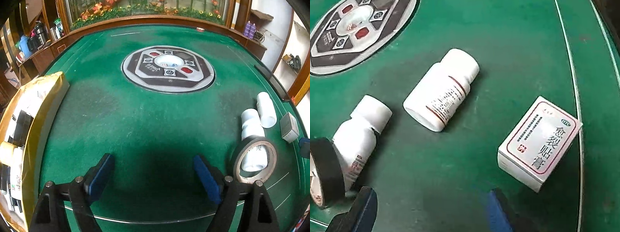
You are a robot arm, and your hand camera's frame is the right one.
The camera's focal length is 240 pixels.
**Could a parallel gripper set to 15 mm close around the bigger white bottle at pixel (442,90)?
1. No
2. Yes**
1

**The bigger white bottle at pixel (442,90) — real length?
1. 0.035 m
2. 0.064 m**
2

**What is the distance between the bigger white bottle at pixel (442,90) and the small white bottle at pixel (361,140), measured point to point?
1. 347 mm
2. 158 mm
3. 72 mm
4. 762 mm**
3

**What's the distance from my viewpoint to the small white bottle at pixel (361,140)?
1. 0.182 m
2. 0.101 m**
1

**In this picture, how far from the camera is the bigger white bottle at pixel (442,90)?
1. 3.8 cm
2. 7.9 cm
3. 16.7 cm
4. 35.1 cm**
3

